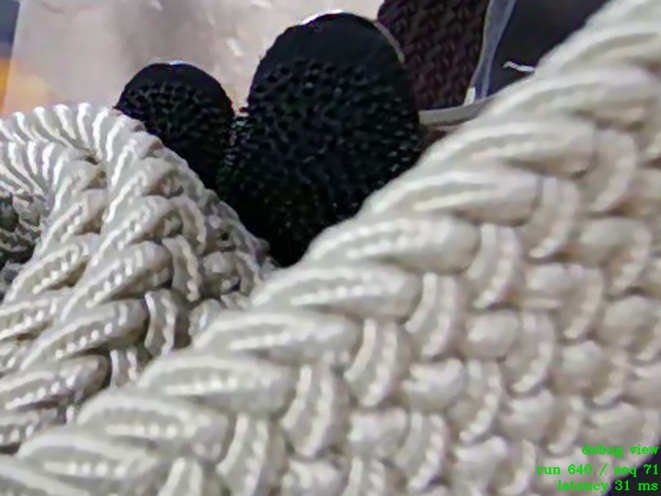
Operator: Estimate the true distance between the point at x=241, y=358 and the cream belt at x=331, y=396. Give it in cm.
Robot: 0.8 centimeters
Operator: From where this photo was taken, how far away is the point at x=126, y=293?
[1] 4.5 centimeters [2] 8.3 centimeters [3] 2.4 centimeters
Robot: 2
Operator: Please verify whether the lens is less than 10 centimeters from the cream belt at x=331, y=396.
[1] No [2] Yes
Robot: 2
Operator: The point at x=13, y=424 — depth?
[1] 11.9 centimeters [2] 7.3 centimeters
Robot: 2
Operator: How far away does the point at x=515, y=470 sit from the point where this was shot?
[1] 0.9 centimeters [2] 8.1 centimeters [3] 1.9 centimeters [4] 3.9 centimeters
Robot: 2
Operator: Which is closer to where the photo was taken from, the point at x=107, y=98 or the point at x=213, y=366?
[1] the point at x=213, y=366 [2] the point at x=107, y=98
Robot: 1
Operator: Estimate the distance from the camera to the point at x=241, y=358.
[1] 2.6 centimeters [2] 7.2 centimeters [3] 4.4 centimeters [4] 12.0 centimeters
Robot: 2
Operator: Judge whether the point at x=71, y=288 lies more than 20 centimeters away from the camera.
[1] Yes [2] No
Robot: 2
